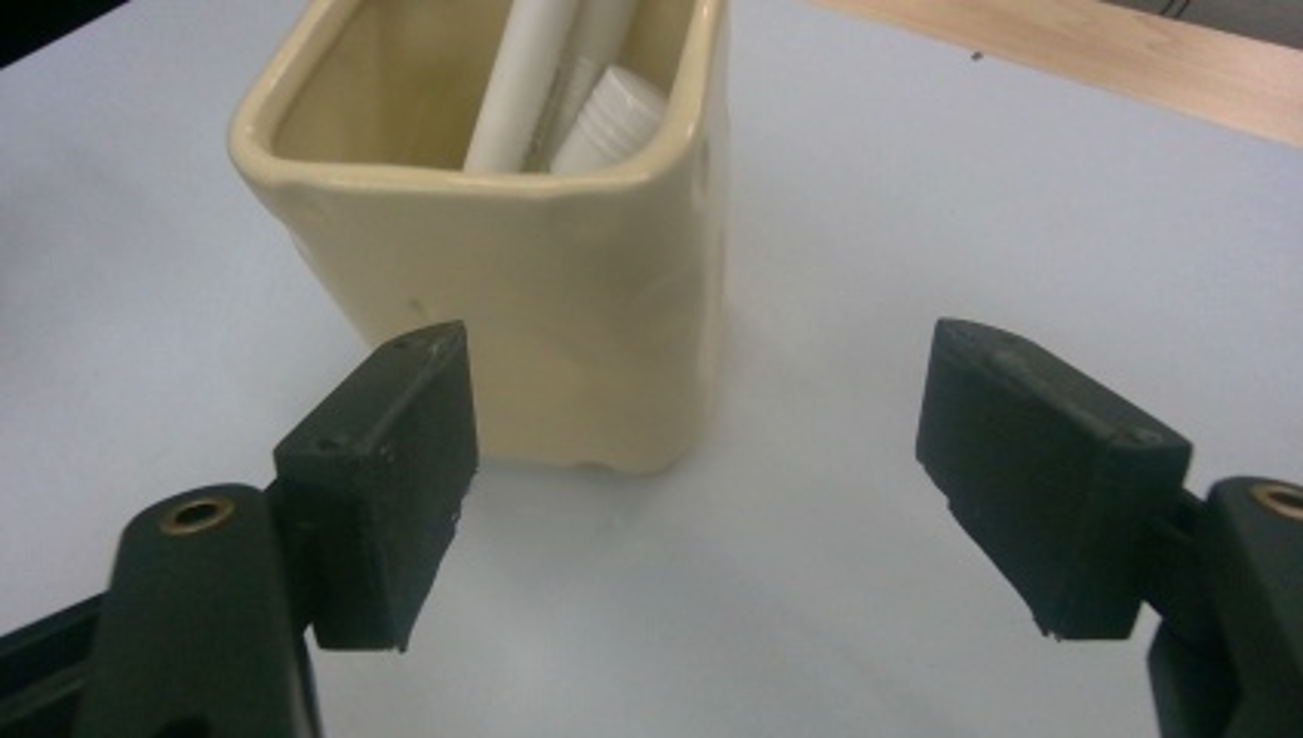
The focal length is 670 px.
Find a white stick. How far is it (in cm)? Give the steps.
Pixel: (536, 78)
Endpoints: (493, 77), (549, 94)
Apparent size = √((549 - 493)² + (94 - 77)²) = 59 px
True size ≈ 1.2 cm
Distance from the camera = focal length × true size / apparent size = 670 × 1.2 / 59 = 13.6 cm
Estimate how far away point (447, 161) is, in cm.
17.6
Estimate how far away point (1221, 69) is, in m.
0.293
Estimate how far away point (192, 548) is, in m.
0.063
